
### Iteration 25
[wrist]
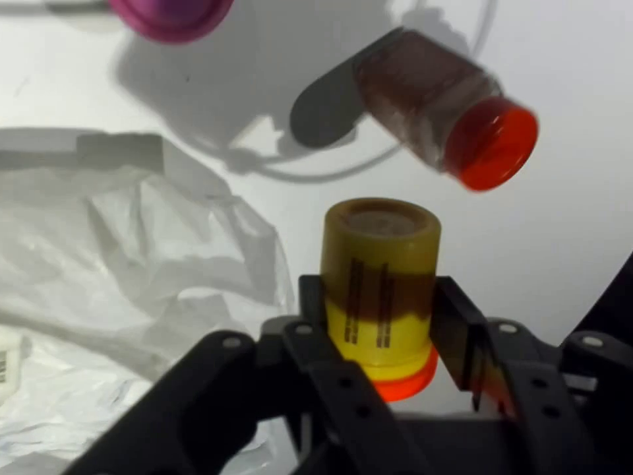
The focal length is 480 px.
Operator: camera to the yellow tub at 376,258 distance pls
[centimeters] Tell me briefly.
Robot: Depth: 14.2 centimetres.
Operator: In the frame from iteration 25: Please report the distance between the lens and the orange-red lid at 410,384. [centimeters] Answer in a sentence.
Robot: It's about 15.7 centimetres away.
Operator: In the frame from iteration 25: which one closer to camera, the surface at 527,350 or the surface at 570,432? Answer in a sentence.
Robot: I'd say the surface at 570,432.

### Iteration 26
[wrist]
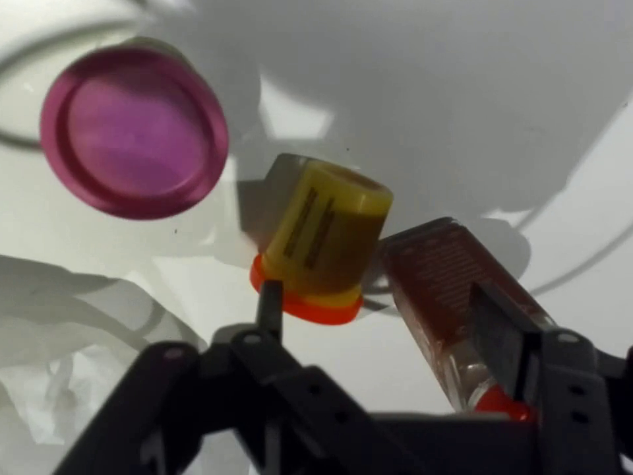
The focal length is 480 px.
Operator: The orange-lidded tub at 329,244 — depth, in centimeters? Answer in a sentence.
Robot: I'd estimate 17.8 centimetres.

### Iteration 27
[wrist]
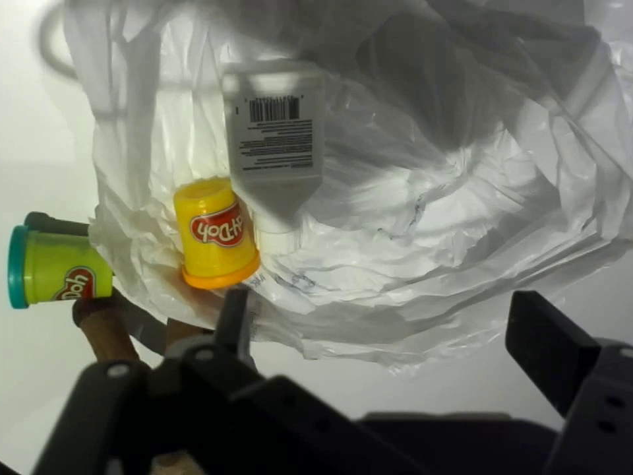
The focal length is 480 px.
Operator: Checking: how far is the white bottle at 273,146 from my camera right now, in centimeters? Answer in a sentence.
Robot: The camera is 27.1 centimetres from the white bottle at 273,146.
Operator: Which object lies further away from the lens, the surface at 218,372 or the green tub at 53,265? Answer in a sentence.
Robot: That would be the green tub at 53,265.
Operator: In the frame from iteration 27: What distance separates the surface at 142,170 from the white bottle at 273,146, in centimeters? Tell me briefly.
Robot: About 9.2 centimetres apart.
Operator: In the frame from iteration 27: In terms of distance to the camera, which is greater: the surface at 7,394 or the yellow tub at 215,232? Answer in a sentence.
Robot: It's the surface at 7,394.

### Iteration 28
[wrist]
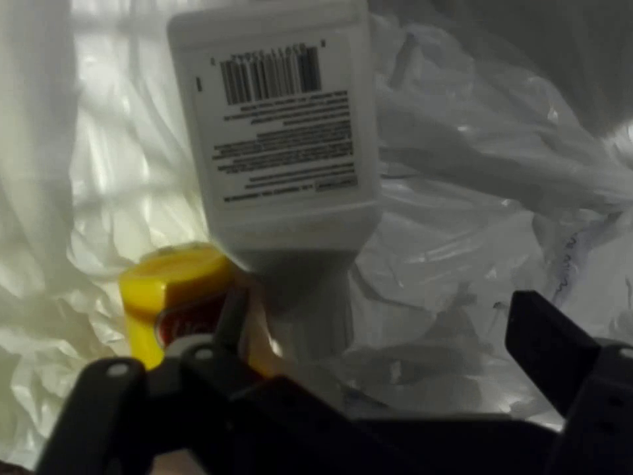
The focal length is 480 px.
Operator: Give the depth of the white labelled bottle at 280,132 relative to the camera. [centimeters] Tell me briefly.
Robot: Roughly 13.6 centimetres.
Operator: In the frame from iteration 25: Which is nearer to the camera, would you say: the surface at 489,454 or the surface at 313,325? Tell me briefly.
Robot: the surface at 489,454
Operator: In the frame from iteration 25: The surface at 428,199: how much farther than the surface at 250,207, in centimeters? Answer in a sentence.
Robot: That's about 7.9 centimetres.

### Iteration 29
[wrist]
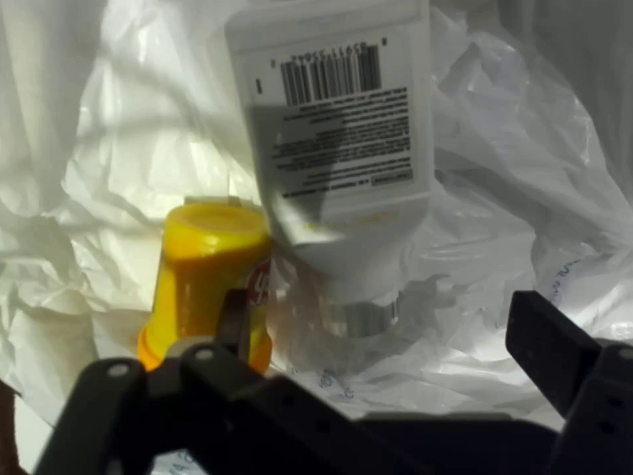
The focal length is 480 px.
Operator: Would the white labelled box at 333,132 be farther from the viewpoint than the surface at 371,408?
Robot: no
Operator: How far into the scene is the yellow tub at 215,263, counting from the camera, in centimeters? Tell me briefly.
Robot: 15.2 centimetres from the camera.
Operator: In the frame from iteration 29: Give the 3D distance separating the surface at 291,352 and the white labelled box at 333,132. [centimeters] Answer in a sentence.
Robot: It's about 9.8 centimetres.
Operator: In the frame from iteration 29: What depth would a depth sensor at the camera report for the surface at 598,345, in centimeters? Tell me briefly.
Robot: Close to 12.8 centimetres.
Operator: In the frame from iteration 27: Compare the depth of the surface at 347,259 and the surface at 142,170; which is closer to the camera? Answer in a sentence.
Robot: It looks like the surface at 142,170 is nearer.
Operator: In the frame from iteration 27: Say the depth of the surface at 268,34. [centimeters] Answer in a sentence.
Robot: It's about 27.7 centimetres away.
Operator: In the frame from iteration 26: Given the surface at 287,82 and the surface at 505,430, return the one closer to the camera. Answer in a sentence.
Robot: The surface at 505,430 is nearer.
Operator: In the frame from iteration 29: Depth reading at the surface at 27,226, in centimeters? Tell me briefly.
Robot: Maybe 16.7 centimetres.
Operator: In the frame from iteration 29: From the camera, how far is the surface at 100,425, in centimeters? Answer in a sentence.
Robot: The camera is 8.8 centimetres from the surface at 100,425.
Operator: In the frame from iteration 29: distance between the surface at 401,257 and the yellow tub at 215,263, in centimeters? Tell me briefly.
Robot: About 6.3 centimetres.
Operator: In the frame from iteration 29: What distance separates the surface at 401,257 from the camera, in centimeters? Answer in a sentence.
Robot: It's roughly 16.8 centimetres from the lens.
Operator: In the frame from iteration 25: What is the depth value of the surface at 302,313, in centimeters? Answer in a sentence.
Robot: It's about 14.0 centimetres away.
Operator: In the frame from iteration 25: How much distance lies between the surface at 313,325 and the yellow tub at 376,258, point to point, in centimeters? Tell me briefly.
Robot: About 3.0 centimetres, straight-line.
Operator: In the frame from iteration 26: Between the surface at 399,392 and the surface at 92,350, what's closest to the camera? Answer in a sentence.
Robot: Pretty sure it's the surface at 92,350.
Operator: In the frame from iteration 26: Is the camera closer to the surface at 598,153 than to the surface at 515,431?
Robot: no
